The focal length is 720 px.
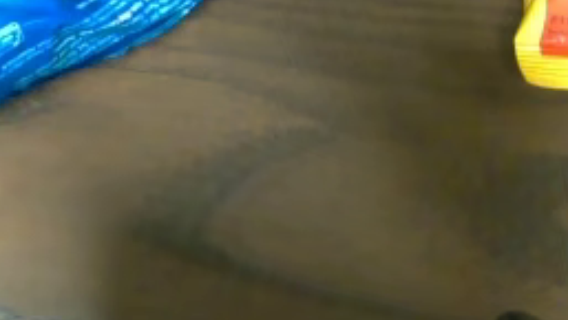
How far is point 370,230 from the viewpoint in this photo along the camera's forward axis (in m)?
0.208

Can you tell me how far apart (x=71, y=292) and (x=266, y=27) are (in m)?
0.099

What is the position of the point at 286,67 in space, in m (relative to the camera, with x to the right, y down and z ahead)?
(0.000, -0.028, 0.220)

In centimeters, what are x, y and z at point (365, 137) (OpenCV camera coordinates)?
(2.2, -0.7, 21.7)

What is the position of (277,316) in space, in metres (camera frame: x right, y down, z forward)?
(-0.003, 0.041, 0.197)

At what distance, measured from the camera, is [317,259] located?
20.3 centimetres

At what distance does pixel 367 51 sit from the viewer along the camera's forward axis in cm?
22.6

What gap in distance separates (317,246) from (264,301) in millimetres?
21

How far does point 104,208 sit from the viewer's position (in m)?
0.198

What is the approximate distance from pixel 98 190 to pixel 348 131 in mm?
74

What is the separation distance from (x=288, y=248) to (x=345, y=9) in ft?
0.255

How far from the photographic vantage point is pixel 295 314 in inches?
7.77

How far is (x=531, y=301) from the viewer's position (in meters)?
0.209

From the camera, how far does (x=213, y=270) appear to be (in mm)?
198

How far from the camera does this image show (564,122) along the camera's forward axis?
0.227 meters

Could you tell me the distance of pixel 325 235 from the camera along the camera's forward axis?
0.206 m

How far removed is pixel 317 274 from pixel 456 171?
0.050 meters
